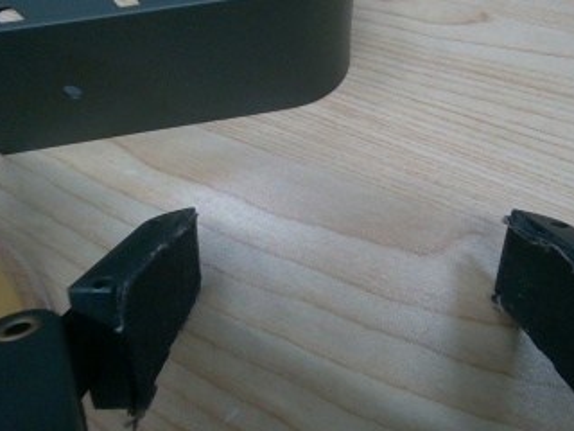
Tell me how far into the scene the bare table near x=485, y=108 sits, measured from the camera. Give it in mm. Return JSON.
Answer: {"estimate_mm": 126}
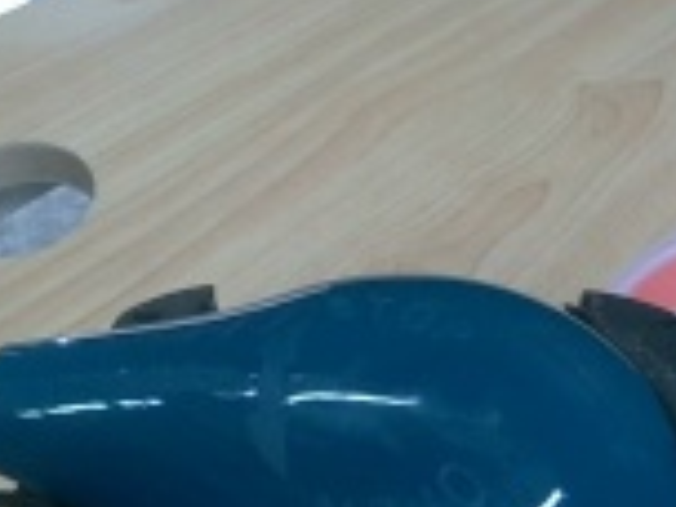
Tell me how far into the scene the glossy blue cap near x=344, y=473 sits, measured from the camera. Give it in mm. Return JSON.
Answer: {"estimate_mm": 67}
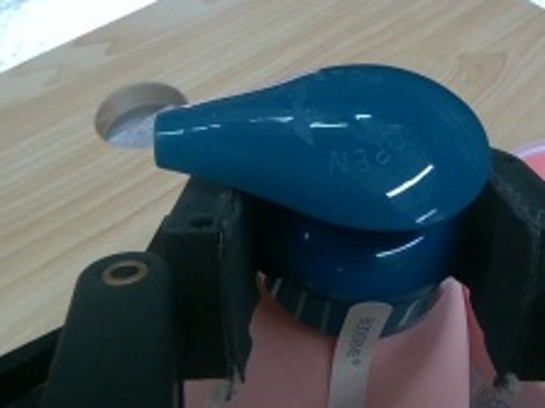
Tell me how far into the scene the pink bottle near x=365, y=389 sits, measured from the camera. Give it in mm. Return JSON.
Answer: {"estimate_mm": 90}
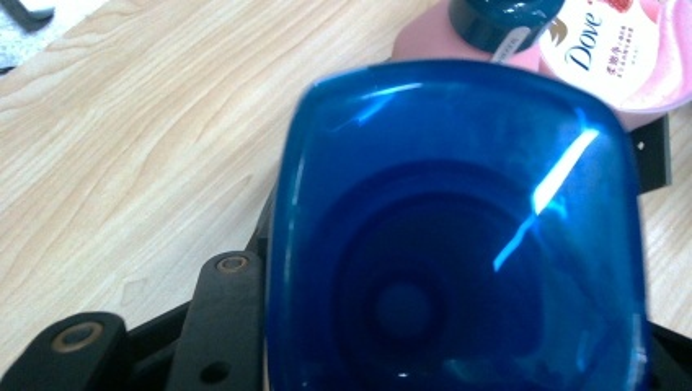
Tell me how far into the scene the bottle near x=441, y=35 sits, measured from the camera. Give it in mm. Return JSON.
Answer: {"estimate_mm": 142}
